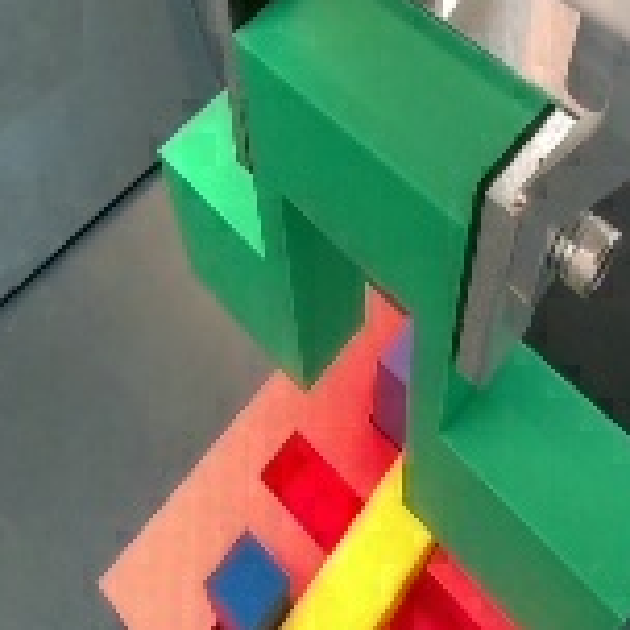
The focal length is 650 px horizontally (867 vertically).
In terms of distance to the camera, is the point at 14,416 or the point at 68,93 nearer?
the point at 14,416

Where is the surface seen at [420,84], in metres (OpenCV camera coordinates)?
(0.021, -0.034, 0.128)

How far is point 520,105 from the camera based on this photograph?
122 millimetres

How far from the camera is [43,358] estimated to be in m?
0.499

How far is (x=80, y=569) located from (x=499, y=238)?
1.282 feet

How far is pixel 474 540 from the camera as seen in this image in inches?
6.68

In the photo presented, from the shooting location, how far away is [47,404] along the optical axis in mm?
481

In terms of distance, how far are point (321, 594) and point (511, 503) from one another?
20.5 centimetres

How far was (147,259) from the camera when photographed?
0.541 metres

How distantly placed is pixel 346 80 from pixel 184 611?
0.945 feet

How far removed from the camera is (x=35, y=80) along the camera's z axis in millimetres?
535

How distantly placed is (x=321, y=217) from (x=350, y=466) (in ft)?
0.864

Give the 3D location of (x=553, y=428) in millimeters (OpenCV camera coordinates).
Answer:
(58, 21, 154)

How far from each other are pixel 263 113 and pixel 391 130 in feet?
0.115

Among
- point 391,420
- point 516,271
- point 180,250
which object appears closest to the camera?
point 516,271

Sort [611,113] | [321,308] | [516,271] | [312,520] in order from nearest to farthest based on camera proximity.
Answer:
[611,113] → [516,271] → [321,308] → [312,520]

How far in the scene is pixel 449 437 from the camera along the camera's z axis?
155 mm

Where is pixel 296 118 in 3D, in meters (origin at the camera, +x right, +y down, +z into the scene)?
(-0.004, -0.030, 0.136)

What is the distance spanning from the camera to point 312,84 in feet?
0.429

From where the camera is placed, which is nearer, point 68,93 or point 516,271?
point 516,271

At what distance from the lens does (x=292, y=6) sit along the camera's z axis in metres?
0.143

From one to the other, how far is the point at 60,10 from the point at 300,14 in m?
0.474

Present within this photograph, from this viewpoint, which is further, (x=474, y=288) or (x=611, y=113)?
(x=474, y=288)
